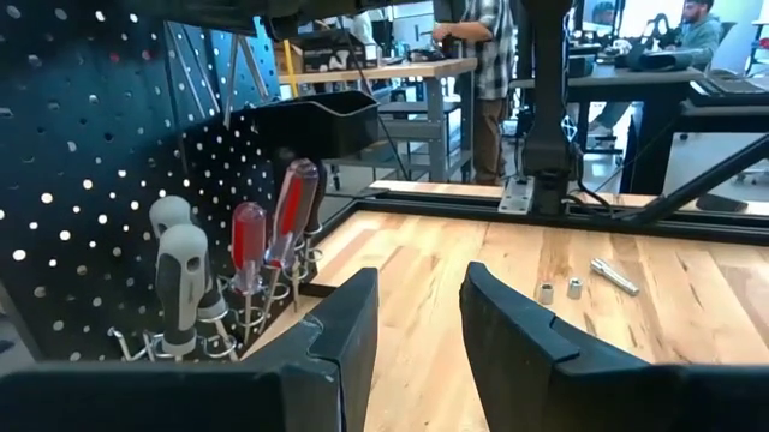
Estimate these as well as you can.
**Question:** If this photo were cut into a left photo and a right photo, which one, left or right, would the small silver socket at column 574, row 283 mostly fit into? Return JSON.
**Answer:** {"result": "right"}

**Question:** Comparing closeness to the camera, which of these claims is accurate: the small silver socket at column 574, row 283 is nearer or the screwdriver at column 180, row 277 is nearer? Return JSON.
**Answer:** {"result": "the screwdriver is nearer"}

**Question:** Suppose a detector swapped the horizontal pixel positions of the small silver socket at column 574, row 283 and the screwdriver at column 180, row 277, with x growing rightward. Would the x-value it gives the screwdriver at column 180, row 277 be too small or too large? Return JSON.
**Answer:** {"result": "too large"}

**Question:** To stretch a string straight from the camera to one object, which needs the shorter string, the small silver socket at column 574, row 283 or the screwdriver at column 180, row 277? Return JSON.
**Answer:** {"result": "the screwdriver"}

